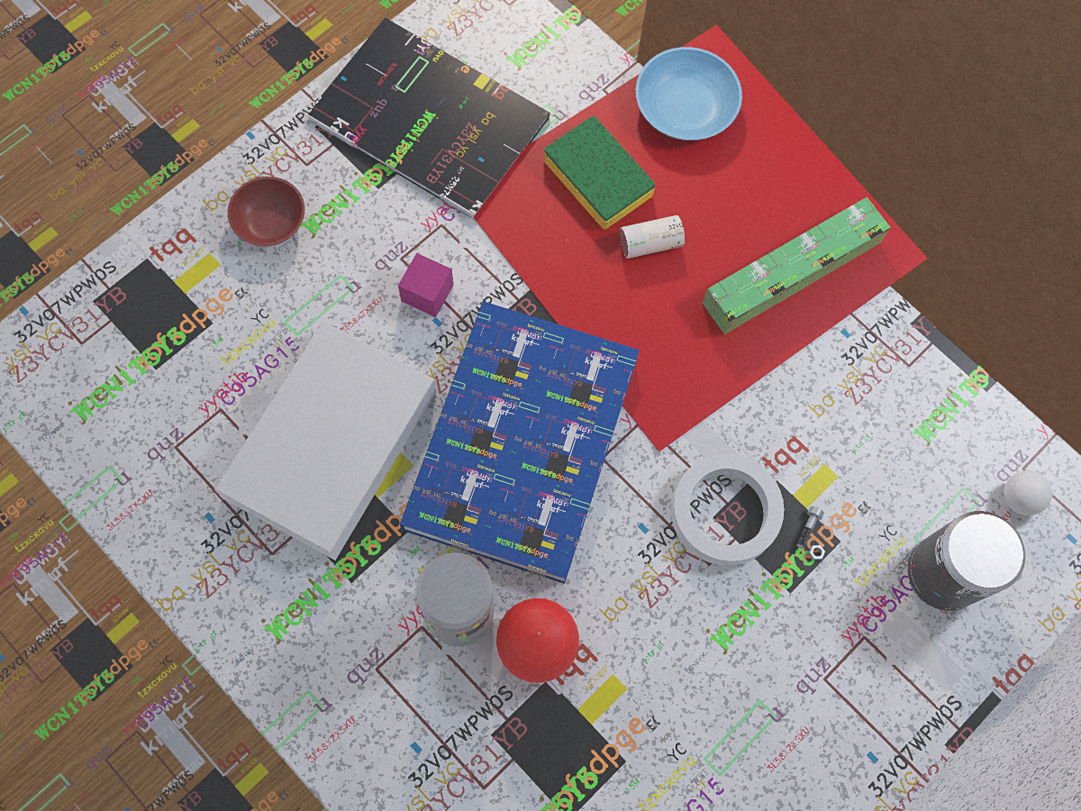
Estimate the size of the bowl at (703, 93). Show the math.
Real span ≈ 11.4 cm
Edge pixels: (636, 93), (741, 93)
Span in pixels = 741 - 636 = 105 px
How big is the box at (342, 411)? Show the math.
Real span ≈ 19.9 cm
Edge pixels: (274, 526), (379, 350)
Span in pixels = √((379 - 274)² + (526 - 350)²) = 205 px
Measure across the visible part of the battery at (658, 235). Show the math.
Real span ≈ 6.5 cm
Edge pixels: (622, 243), (682, 230)
Span in pixels = √((682 - 622)² + (243 - 230)²) = 61 px
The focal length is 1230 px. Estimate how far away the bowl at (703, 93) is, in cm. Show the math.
Depth = focal length × real span / span in pixels = 1230 × 11.4 / 105 = 133.5 cm
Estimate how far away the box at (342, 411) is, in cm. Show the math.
Depth = focal length × real span / span in pixels = 1230 × 19.9 / 205 = 119.4 cm
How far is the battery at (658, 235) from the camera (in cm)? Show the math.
Depth = focal length × real span / span in pixels = 1230 × 6.5 / 61 = 131.1 cm
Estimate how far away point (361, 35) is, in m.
2.10
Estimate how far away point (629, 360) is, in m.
1.22
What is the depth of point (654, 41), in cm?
195.7
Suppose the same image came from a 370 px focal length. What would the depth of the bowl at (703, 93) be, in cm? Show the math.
Depth = focal length × real span / span in pixels = 370 × 11.4 / 105 = 40.2 cm
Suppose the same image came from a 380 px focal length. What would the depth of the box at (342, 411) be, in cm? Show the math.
Depth = focal length × real span / span in pixels = 380 × 19.9 / 205 = 36.9 cm
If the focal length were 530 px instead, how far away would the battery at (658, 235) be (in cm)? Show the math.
Depth = focal length × real span / span in pixels = 530 × 6.5 / 61 = 56.5 cm
